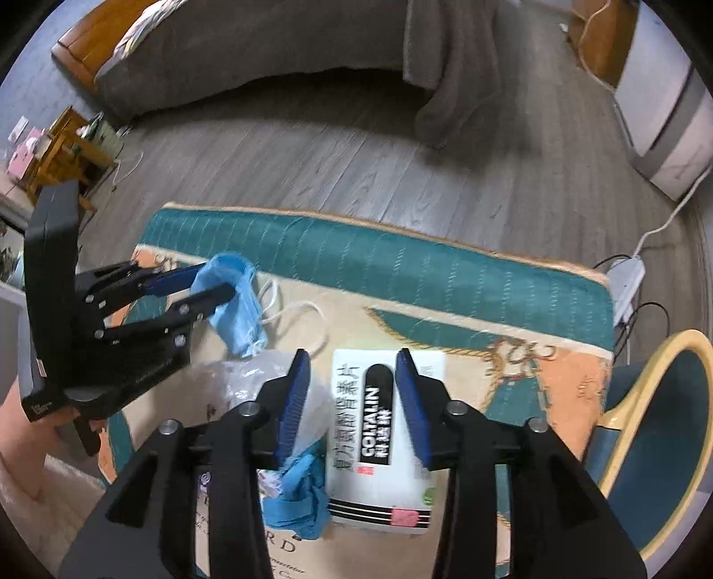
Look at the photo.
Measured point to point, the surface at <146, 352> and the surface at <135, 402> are 18.3 cm apart.
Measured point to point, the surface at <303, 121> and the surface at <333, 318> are 63.1 cm apart.
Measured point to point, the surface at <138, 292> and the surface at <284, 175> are 47.6 cm apart.
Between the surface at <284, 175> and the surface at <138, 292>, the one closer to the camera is the surface at <138, 292>.
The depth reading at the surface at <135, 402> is 21.4 cm.
